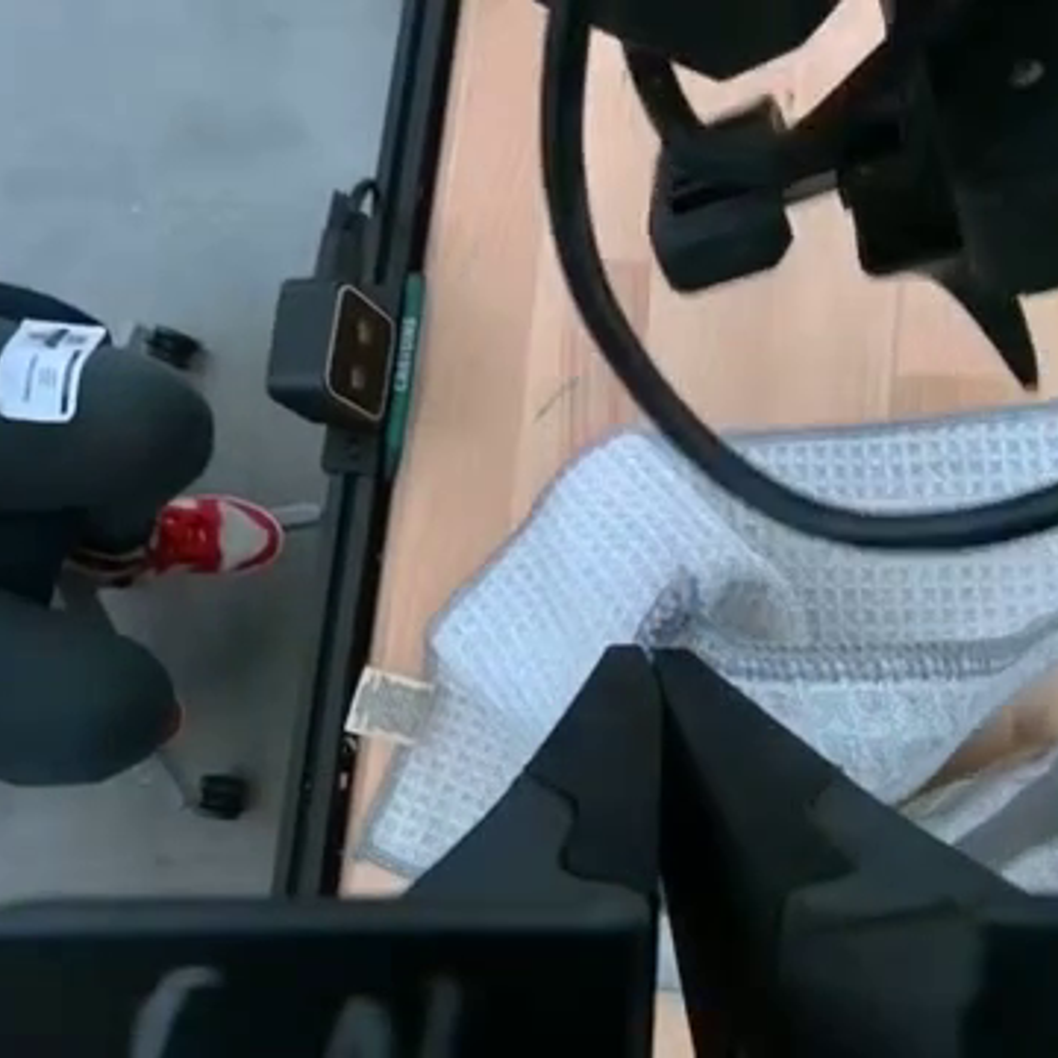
The depth of the fabric at x=1053, y=601 relative to the white label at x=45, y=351, from the camera's perspective: closer.
The fabric at x=1053, y=601 sits, compared with the white label, to the right in the photo.
The fabric at x=1053, y=601 is the target; the vertical direction the white label needs to travel in the image is down.
